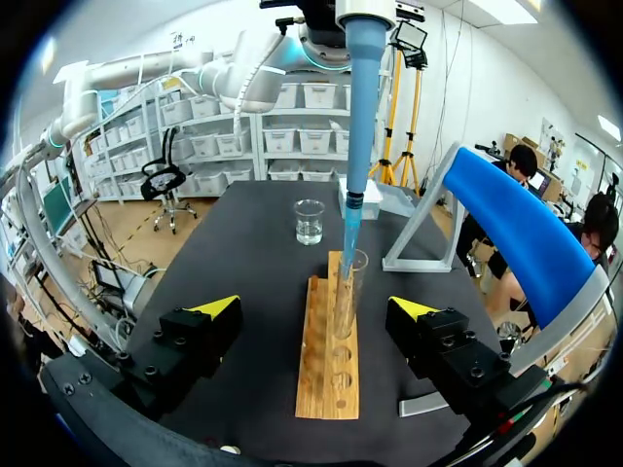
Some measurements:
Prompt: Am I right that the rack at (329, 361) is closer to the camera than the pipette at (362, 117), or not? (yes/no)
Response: no

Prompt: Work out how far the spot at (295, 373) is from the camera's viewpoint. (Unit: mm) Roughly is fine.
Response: 235

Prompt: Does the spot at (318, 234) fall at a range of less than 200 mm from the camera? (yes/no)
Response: no

